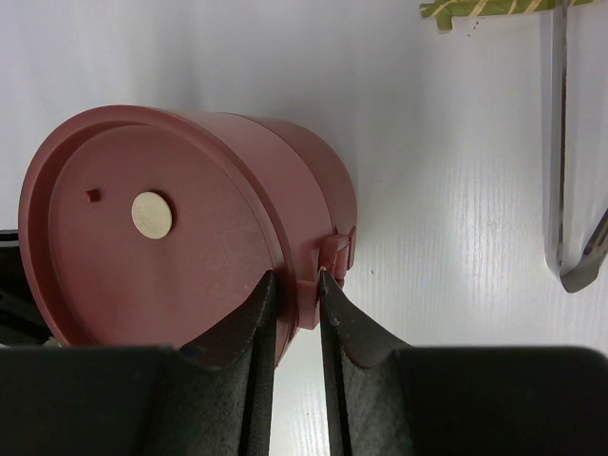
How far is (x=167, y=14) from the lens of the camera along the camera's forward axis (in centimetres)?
30.5

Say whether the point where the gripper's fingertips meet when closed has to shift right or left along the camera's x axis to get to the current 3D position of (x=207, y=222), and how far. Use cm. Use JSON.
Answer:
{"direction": "left", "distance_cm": 3.8}

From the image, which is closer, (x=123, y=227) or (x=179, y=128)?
(x=179, y=128)

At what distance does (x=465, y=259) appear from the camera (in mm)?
278

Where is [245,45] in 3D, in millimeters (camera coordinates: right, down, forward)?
(-45, -145, 290)

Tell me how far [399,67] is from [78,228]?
0.739 ft

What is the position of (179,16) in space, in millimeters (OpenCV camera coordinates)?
(-101, -174, 302)

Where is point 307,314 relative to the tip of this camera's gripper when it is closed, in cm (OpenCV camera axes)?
(0.4, 1.3, -0.3)

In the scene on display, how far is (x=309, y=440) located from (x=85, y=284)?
0.28 metres

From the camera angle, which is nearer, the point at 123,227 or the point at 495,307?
the point at 123,227

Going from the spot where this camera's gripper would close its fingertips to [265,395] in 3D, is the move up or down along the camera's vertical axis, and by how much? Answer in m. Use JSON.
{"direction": "down", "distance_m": 0.028}

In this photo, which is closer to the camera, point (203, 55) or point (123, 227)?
point (123, 227)

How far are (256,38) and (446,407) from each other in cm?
30.6

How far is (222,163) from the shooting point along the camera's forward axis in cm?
13.7

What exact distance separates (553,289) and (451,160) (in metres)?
0.12

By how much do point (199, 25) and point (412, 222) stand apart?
232 mm

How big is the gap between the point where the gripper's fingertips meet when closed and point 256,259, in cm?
1.9

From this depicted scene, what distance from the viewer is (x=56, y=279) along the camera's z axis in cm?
19.4

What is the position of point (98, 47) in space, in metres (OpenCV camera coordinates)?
(-0.185, -0.165, 0.334)

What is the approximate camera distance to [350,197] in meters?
0.28

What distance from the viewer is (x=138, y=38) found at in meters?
0.32

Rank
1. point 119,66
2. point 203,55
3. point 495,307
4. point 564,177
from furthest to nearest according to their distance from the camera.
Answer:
point 119,66, point 203,55, point 495,307, point 564,177

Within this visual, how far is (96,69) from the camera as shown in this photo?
13.39 inches

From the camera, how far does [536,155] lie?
0.25 meters

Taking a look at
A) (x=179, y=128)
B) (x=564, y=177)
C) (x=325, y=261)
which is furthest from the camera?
(x=564, y=177)

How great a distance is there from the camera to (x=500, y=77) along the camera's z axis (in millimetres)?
242

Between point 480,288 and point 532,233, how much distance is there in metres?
0.05
